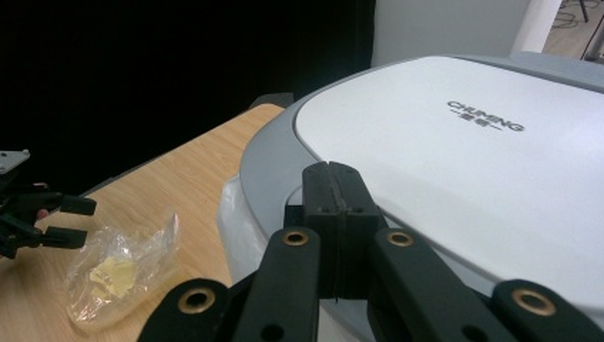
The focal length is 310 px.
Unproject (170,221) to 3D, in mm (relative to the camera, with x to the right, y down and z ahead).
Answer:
(-194, 75, 457)

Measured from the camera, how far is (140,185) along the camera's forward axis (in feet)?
1.77

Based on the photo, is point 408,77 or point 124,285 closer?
point 408,77

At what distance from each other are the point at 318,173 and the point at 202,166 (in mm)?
502

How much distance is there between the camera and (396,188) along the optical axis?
0.360 feet

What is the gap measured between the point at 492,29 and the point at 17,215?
173.5cm

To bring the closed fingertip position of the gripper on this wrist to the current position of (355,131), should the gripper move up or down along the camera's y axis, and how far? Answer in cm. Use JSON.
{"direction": "up", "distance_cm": 2.7}

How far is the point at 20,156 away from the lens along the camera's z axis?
1.193 feet

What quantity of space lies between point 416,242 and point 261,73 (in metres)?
1.42

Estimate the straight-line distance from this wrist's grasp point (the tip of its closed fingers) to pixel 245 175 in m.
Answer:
0.05

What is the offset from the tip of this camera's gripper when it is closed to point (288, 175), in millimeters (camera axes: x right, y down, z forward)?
(-15, -4, 26)

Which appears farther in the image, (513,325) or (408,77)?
(408,77)

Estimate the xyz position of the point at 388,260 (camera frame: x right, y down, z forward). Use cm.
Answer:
(1.8, 1.9, 6.5)

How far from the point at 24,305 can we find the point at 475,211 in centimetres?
50.5

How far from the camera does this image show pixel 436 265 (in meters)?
0.06

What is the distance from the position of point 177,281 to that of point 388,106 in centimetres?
34.1

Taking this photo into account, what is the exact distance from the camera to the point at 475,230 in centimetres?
9.1

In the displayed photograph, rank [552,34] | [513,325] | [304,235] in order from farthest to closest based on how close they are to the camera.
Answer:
[552,34], [304,235], [513,325]

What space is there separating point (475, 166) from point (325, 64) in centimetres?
155.5

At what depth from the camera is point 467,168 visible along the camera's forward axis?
0.12 meters

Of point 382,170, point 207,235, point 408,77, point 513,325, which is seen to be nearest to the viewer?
point 513,325

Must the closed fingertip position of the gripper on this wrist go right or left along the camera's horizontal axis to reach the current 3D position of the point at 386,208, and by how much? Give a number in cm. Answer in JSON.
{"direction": "right", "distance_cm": 1.8}

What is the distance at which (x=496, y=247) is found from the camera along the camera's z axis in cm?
8.6

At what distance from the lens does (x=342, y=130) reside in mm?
162

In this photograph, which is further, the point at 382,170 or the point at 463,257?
the point at 382,170

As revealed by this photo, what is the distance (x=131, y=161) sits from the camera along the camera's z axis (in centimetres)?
110.5

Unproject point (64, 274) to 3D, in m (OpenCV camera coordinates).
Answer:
(-0.314, 0.137, 0.407)
